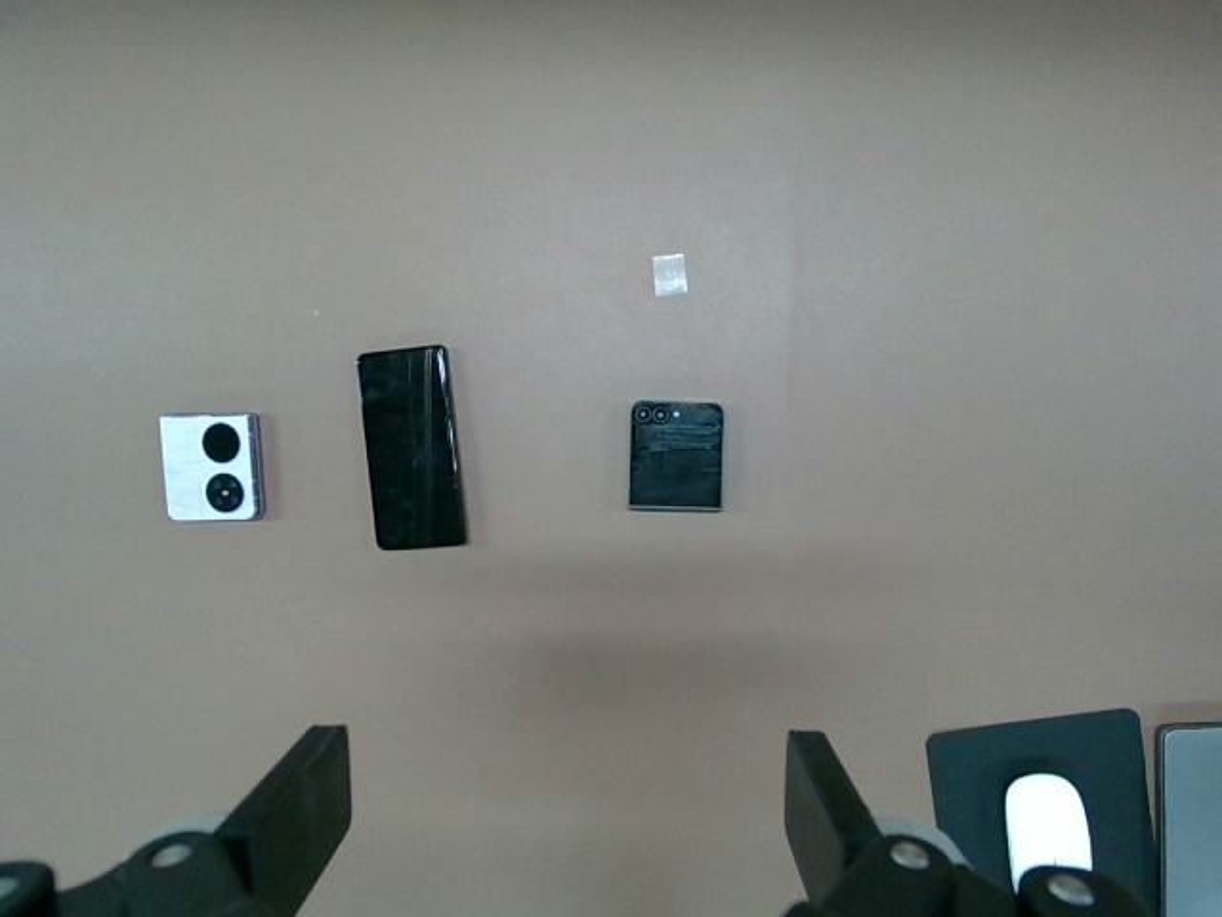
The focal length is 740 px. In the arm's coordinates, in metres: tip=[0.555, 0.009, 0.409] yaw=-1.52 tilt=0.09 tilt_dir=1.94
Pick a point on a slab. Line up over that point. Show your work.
Slab: at (413, 449)
Spot straight below the gripper: (648, 486)
Gap right in the picture ≈ -0.182 m
Gap up in the picture ≈ 0.030 m
Picture right, in the arm's axes = (cos(yaw), sin(yaw)) = (cos(-1.52), sin(-1.52)) = (0.051, -0.999)
Picture up, in the arm's axes = (-sin(yaw), cos(yaw)) = (0.999, 0.051)
Move = gap right · picture right + gap up · picture up = -0.182 · (0.051, -0.999) + 0.030 · (0.999, 0.051) = (0.021, 0.183) m
New position = tip + move = (0.555, 0.009) + (0.021, 0.183) = (0.576, 0.192) m
Length of the move = √(0.021² + 0.183²) = 0.184 m
Lined up before the move (within 0.02 m)? 0.184 ≥ 0.02, so no
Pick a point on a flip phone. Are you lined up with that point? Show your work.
Flip phone: at (678, 455)
Spot straight below the gripper: (648, 486)
Gap right in the picture ≈ 0.023 m
Gap up in the picture ≈ 0.023 m
Picture right, in the arm's axes = (cos(yaw), sin(yaw)) = (cos(-1.52), sin(-1.52)) = (0.051, -0.999)
Picture up, in the arm's axes = (-sin(yaw), cos(yaw)) = (0.999, 0.051)
Move = gap right · picture right + gap up · picture up = 0.023 · (0.051, -0.999) + 0.023 · (0.999, 0.051) = (0.024, -0.022) m
New position = tip + move = (0.555, 0.009) + (0.024, -0.022) = (0.579, -0.013) m
Length of the move = √(0.024² + (-0.022)²) = 0.033 m
Lined up (within 0.02 m)? 0.033 ≥ 0.02, so no
